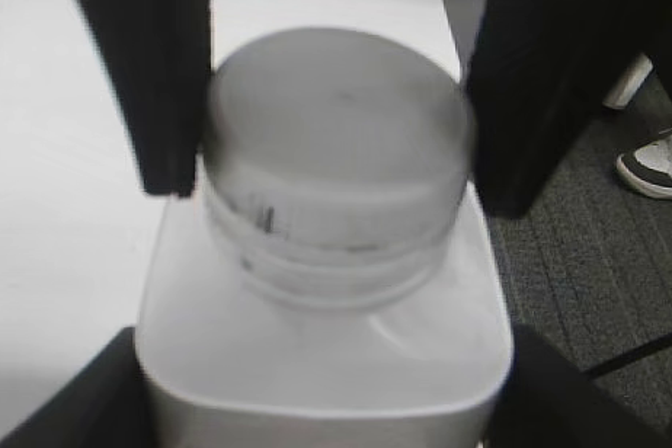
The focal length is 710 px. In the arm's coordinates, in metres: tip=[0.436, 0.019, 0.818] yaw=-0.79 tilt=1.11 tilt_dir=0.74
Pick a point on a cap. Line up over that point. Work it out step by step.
Cap: pixel (339, 130)
Spot straight below the gripper: (326, 382)
Offset right in the image ≈ -0.001 m
Offset up in the image ≈ 0.013 m
Image right, in the arm's axes = (cos(yaw), sin(yaw)) = (cos(-0.79), sin(-0.79)) = (0.704, -0.710)
Image up, in the arm's axes = (-sin(yaw), cos(yaw)) = (0.710, 0.704)
Move = offset right * image right + offset up * image up = -0.001 * (0.704, -0.710) + 0.013 * (0.710, 0.704) = (0.009, 0.010) m
Goal = tip + move = (0.436, 0.019) + (0.009, 0.010) = (0.445, 0.029) m
Length of the move = sqrt(0.009^2 + 0.010^2) = 0.013 m
Lined up already (within 0.02 m)? 0.013 < 0.02, so yes
